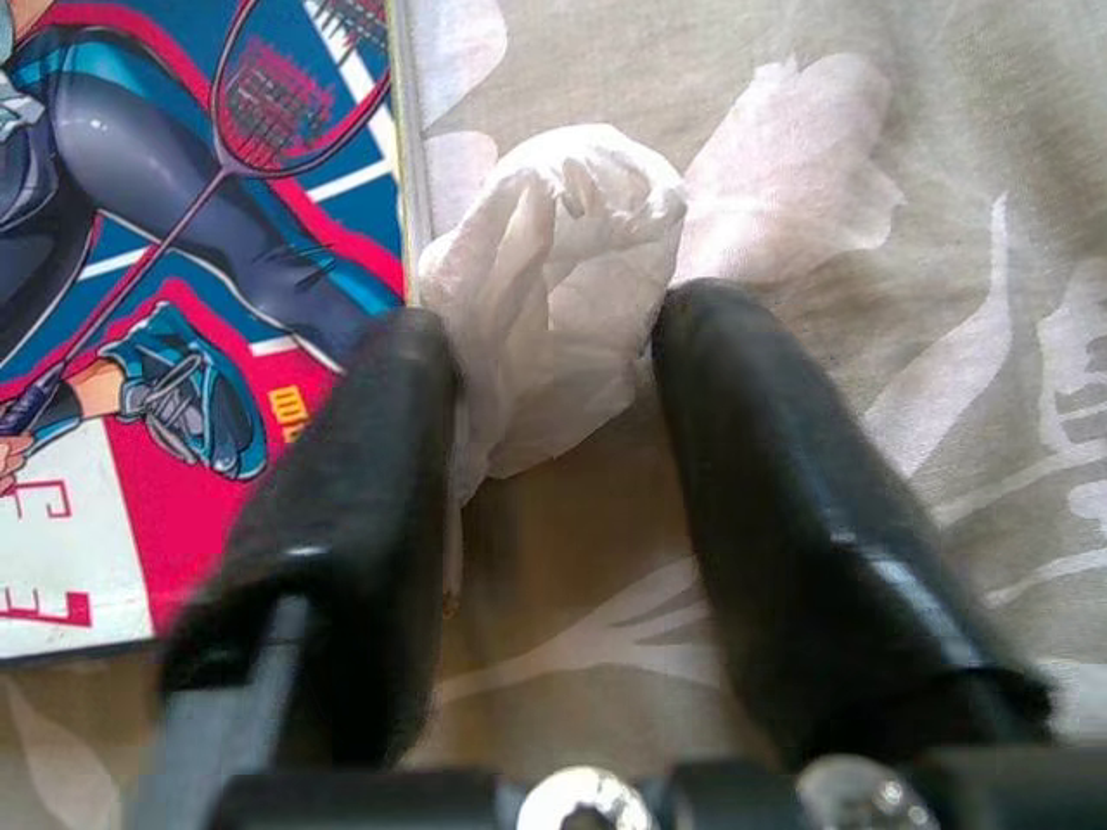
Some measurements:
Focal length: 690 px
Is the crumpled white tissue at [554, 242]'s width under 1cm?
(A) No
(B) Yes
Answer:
A
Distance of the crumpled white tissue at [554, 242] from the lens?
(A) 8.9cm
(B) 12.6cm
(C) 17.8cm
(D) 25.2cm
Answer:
A
